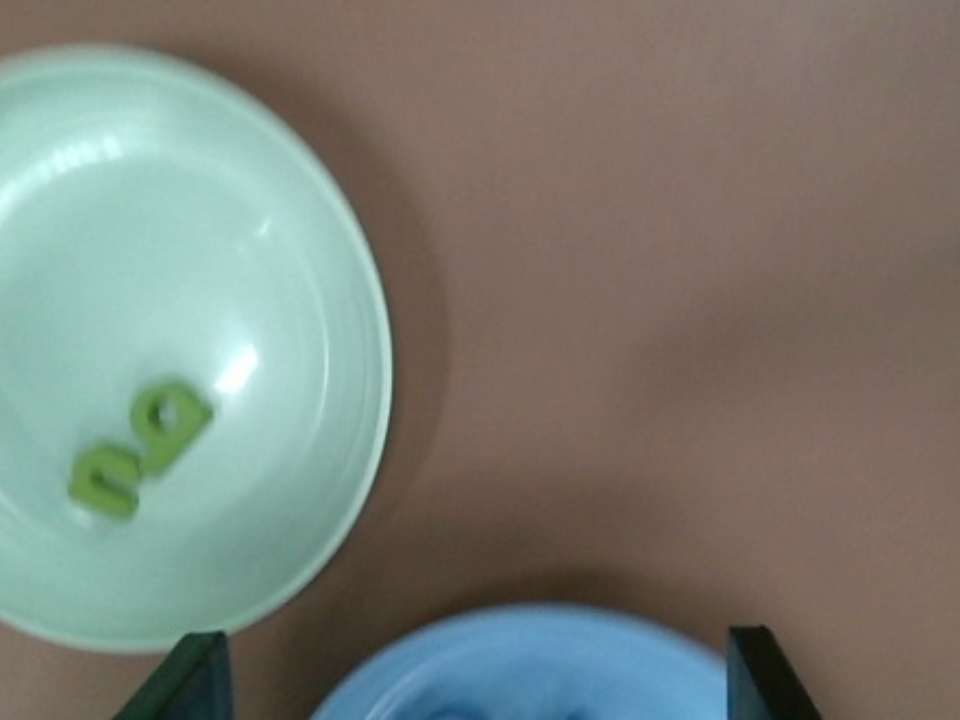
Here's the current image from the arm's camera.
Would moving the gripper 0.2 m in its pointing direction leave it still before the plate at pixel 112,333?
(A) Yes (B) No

B

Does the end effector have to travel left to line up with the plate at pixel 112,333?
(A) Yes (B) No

A

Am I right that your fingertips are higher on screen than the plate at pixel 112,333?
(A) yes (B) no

B

